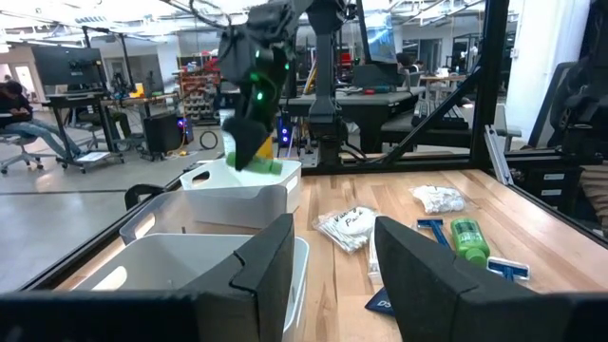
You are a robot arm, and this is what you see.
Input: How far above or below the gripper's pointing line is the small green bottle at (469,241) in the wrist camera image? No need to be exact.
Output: Down 15 centimeters
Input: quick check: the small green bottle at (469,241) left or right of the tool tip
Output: Right
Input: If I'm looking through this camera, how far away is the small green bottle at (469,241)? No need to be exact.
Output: 37 centimeters
